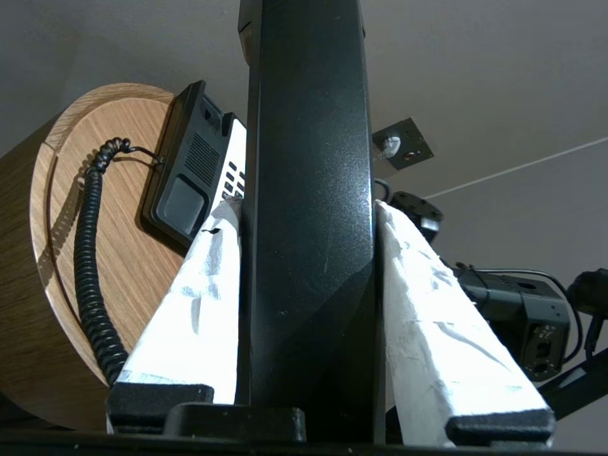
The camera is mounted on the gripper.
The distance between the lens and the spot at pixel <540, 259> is 913mm.
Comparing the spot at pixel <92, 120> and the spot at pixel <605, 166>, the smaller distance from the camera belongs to the spot at pixel <92, 120>.
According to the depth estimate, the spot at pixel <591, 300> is 295mm from the camera.
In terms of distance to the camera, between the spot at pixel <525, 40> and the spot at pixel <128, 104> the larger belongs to the spot at pixel <525, 40>.
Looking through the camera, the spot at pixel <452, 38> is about 628mm away.
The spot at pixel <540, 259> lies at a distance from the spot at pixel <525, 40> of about 469mm.
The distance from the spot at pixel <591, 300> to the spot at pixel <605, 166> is 743mm.
